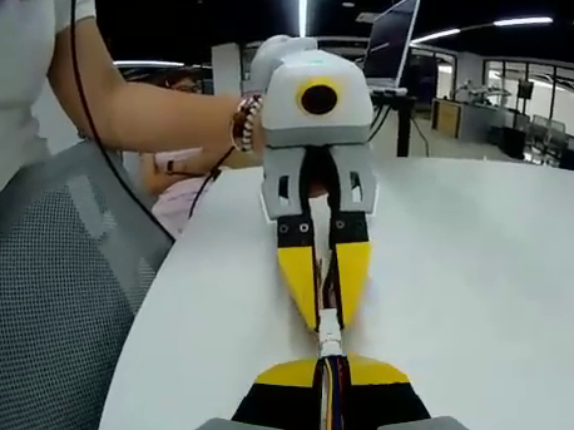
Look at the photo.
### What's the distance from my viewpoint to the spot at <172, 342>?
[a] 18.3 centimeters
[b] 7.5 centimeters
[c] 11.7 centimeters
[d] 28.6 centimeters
a

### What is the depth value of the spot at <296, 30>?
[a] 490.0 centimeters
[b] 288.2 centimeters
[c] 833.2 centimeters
a

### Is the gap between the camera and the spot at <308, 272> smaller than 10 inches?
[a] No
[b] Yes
b

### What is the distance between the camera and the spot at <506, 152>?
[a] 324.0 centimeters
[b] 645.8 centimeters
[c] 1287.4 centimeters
a

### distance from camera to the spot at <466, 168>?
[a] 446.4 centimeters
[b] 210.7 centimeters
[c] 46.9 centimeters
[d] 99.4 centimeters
c

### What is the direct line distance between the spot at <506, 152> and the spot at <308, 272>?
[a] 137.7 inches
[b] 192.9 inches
b

